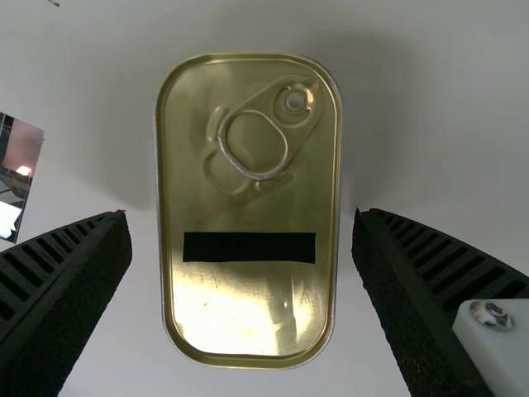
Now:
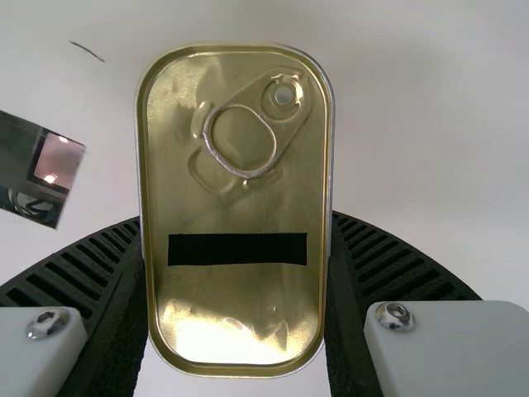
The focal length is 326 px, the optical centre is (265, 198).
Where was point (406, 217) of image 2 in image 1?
[505, 236]
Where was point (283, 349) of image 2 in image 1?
moved
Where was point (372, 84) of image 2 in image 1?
[467, 35]
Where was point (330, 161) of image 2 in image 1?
moved
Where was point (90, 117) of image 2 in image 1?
[51, 93]
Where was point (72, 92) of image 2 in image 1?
[23, 57]
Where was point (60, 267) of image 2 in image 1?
on the gripper
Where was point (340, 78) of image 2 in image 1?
[418, 26]
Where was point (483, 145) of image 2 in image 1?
out of view
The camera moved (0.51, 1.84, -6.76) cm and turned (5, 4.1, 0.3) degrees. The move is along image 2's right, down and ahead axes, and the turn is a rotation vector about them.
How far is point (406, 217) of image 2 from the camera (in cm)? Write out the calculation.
Same point in image 1: (505, 236)
Lens distortion: small
With the camera's turn undone = (505, 236) rotated by (-5, -4.1, -0.3) degrees = (474, 261)
Shift in x = 474 - 406 = 68 px
Pixels from centre = 474 - 265 = 209 px
Depth = (focal length * move right - pixels from centre * move ahead) / shift = (326 * 0.51 - 209 * (-6.76)) / 68 = (166.26 - (-1412.84)) / 68 = 1579.1 / 68 = 23.2 cm
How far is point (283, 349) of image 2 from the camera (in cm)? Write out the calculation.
Same point in image 1: it moved, so can't triangulate
Depth by eye: about 9.5 cm
